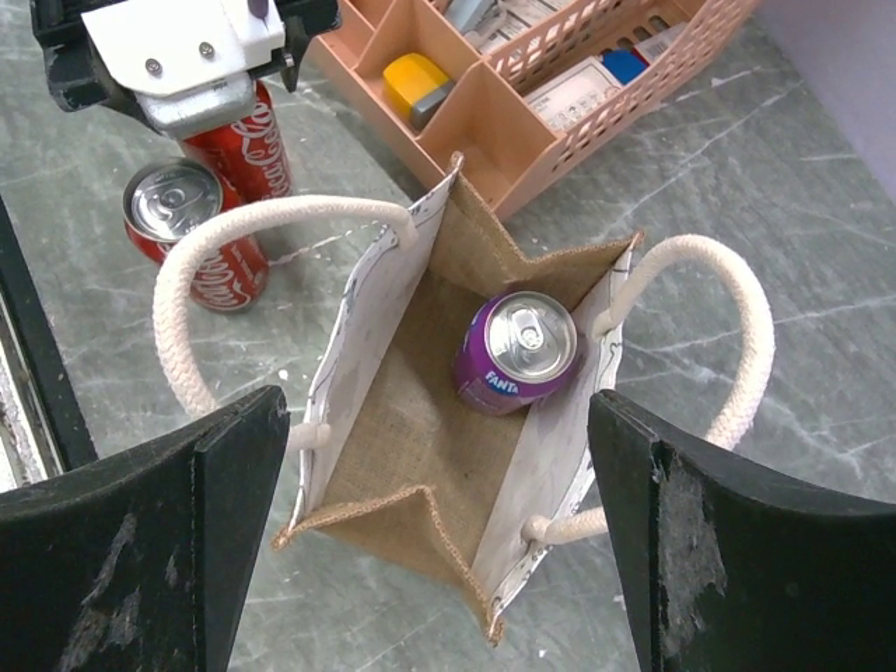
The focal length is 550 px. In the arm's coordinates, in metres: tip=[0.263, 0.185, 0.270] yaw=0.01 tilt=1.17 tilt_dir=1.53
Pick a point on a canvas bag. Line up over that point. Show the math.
Canvas bag: at (458, 496)
Where the gripper would land: (410, 455)
Error right in the picture ≈ 0.036 m
Error up in the picture ≈ -0.028 m
Picture right, in the arm's axes = (cos(yaw), sin(yaw)) = (cos(0.01), sin(0.01)) = (1.000, 0.010)
Picture up, in the arm's axes = (-sin(yaw), cos(yaw)) = (-0.010, 1.000)
Move = error right × picture right + error up × picture up = 0.036 × (1.000, 0.010) + (-0.028) × (-0.010, 1.000) = (0.036, -0.028) m
Goal = tip + move = (0.263, 0.185) + (0.036, -0.028) = (0.299, 0.157) m
Length of the move = √(0.036² + (-0.028)²) = 0.046 m
Lined up to begin with (within 0.02 m)? 0.046 ≥ 0.02, so no
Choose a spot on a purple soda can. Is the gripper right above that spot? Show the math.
Purple soda can: at (518, 356)
Where the gripper would land: (410, 455)
Error right in the picture ≈ 0.055 m
Error up in the picture ≈ 0.047 m
Picture right, in the arm's axes = (cos(yaw), sin(yaw)) = (cos(0.01), sin(0.01)) = (1.000, 0.010)
Picture up, in the arm's axes = (-sin(yaw), cos(yaw)) = (-0.010, 1.000)
Move = error right × picture right + error up × picture up = 0.055 × (1.000, 0.010) + 0.047 × (-0.010, 1.000) = (0.055, 0.048) m
Goal = tip + move = (0.263, 0.185) + (0.055, 0.048) = (0.318, 0.233) m
Length of the move = √(0.055² + 0.048²) = 0.073 m
Lined up (within 0.02 m)? 0.073 ≥ 0.02, so no
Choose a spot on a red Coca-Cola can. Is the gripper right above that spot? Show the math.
Red Coca-Cola can: at (175, 195)
Where the gripper would land: (410, 455)
Error right in the picture ≈ -0.141 m
Error up in the picture ≈ 0.135 m
Picture right, in the arm's axes = (cos(yaw), sin(yaw)) = (cos(0.01), sin(0.01)) = (1.000, 0.010)
Picture up, in the arm's axes = (-sin(yaw), cos(yaw)) = (-0.010, 1.000)
Move = error right × picture right + error up × picture up = -0.141 × (1.000, 0.010) + 0.135 × (-0.010, 1.000) = (-0.142, 0.134) m
Goal = tip + move = (0.263, 0.185) + (-0.142, 0.134) = (0.121, 0.319) m
Length of the move = √((-0.142)² + 0.134²) = 0.195 m
Lined up (within 0.02 m)? 0.195 ≥ 0.02, so no
